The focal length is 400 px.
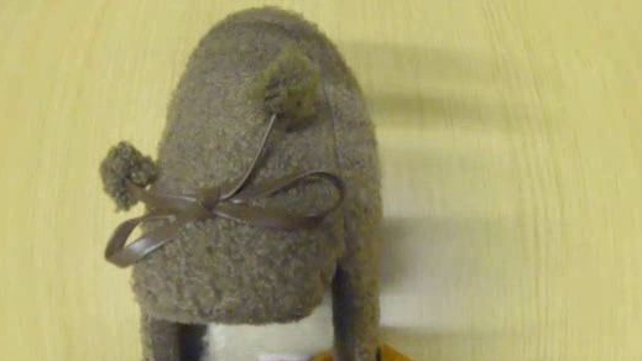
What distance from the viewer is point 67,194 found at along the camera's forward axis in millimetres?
197

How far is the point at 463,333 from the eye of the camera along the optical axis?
174mm

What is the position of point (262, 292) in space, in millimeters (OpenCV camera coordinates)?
(-15, 32, 96)

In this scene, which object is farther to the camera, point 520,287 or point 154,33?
point 154,33

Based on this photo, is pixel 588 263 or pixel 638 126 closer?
pixel 588 263

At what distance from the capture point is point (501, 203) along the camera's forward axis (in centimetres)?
19.1

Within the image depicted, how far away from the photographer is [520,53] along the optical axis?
0.217 m

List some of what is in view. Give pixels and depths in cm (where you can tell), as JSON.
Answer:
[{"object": "pale wooden table", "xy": [567, 213], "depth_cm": 18.9}, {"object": "brown fleece shoe", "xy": [251, 202]}]

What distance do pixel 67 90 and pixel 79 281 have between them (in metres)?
0.133

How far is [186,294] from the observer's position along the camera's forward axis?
0.311 ft

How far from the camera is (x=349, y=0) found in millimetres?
227

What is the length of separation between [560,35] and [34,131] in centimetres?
35.0

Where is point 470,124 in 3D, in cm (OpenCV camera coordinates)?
(7.9, -3.5, 20.4)

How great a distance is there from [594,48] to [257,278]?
0.892ft

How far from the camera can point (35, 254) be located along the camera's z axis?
0.189 m

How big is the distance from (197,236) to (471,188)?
14.3 cm

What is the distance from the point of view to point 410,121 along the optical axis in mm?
204

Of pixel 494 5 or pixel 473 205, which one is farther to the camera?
pixel 494 5
